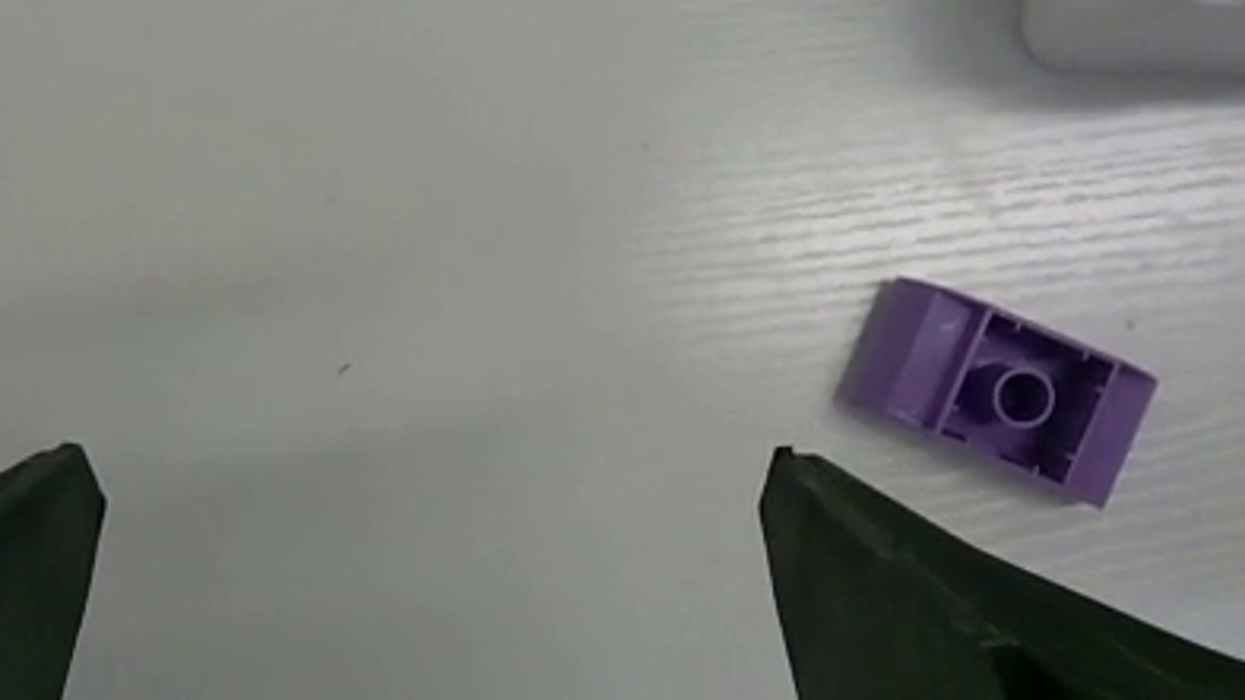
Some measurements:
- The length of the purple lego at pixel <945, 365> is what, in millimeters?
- 61 mm.
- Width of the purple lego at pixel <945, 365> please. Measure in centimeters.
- 3 cm.
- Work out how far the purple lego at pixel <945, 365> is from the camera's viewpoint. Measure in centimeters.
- 27 cm.
